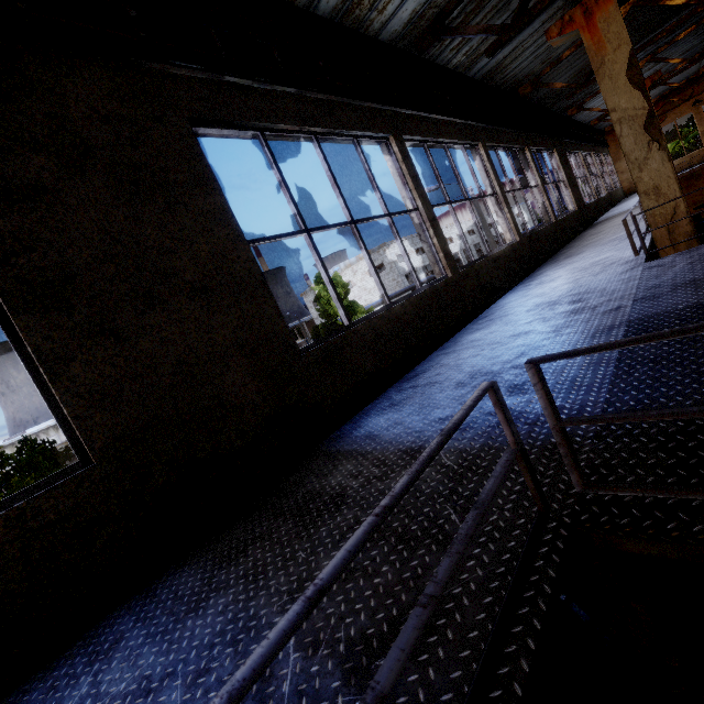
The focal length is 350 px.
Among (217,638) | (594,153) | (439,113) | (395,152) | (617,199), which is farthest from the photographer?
(617,199)

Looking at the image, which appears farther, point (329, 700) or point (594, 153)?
point (594, 153)

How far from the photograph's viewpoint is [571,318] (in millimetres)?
3928

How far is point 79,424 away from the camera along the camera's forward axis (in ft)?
7.95

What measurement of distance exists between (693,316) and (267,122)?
15.2 feet

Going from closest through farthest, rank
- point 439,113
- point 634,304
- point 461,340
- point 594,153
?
1. point 634,304
2. point 461,340
3. point 439,113
4. point 594,153

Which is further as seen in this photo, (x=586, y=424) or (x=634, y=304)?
(x=634, y=304)

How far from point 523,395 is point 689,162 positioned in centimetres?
3456

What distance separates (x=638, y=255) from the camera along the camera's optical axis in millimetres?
4875

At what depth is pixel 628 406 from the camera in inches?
76.2

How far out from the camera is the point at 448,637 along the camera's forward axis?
3.86 feet

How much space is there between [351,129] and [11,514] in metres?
5.77

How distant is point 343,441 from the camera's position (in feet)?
11.3

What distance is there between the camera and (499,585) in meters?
1.27

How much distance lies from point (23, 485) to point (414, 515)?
55.0ft

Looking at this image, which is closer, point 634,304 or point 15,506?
point 15,506

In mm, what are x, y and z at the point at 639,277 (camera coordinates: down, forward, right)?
(-897, 4254, 3476)

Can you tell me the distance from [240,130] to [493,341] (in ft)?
12.9

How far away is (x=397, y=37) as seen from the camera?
675 centimetres

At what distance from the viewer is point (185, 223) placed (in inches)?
128

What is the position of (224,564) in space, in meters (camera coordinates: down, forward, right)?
(1.36, 2.25, -0.81)

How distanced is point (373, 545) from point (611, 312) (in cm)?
331

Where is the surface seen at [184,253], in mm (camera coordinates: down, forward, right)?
(-890, 3182, -1516)
